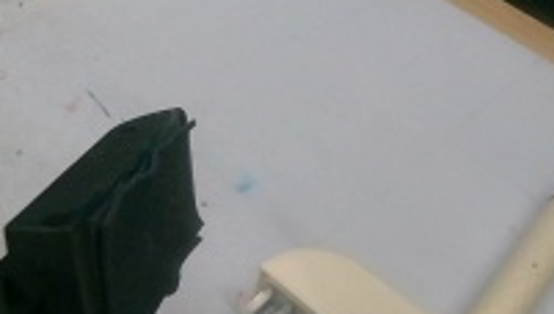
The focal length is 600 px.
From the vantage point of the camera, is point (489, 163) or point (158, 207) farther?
point (489, 163)

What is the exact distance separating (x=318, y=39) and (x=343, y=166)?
11.7 centimetres

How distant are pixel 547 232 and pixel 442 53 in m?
0.177

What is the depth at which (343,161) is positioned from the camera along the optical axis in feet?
1.030

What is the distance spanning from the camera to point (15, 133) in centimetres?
29.1

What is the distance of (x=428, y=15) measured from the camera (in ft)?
1.454

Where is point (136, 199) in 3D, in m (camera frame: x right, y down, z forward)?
(-0.017, 0.005, 0.080)

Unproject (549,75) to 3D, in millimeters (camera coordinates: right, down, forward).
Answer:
(199, -59, 414)

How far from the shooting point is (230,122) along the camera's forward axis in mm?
321

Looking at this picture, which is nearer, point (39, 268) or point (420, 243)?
point (39, 268)

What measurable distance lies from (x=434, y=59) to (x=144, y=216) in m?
0.350

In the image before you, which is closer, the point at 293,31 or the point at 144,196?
the point at 144,196

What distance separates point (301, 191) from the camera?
11.55 inches

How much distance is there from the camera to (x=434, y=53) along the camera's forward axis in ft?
1.331

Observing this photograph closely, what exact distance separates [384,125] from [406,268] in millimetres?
99

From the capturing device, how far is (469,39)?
430mm

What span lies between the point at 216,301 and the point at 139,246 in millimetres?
171

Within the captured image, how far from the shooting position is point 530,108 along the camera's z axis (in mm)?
378

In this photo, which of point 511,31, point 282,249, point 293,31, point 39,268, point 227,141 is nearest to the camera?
point 39,268

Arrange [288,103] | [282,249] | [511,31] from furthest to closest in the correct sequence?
[511,31] > [288,103] > [282,249]

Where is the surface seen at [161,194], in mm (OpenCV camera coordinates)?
(-16, 5, 87)

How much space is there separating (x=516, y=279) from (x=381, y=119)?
12.8cm

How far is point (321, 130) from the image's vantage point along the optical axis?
0.328 meters
